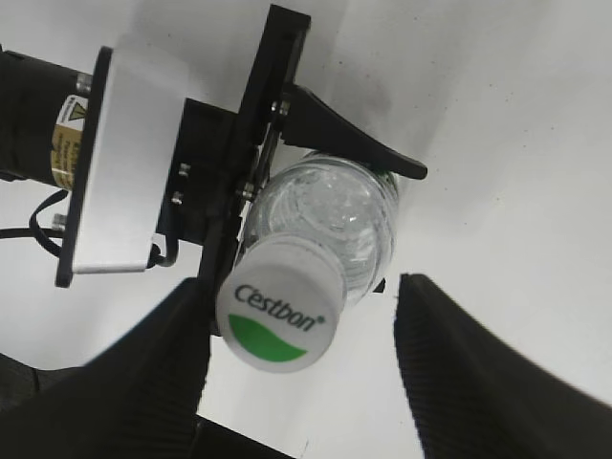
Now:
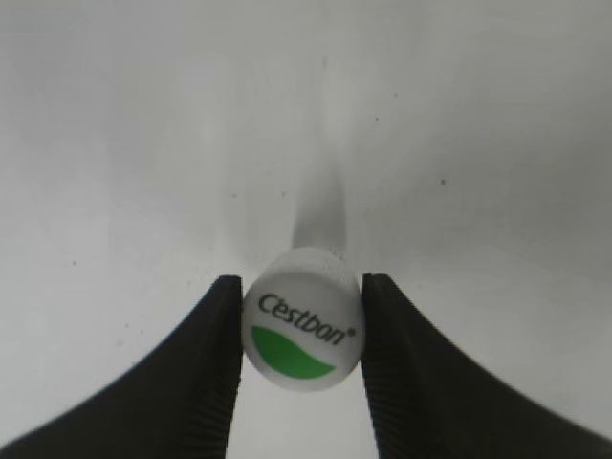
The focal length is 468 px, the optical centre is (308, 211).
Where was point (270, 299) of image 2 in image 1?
moved
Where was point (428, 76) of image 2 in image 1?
out of view
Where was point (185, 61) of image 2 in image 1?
out of view
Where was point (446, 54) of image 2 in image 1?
out of view
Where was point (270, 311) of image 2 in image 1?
moved
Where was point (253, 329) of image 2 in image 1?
moved
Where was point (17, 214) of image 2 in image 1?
out of view
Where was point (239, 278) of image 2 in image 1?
on the gripper
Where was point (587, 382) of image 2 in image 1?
out of view
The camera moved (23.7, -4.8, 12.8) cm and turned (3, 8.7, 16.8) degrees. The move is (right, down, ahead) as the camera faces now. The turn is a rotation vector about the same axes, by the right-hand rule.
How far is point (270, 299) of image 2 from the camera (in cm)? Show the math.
Match in image 1: it moved, so can't triangulate
Estimated depth: about 10.5 cm
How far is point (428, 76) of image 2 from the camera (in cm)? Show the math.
Match in image 1: out of view, so can't triangulate
Estimated depth: about 11.8 cm
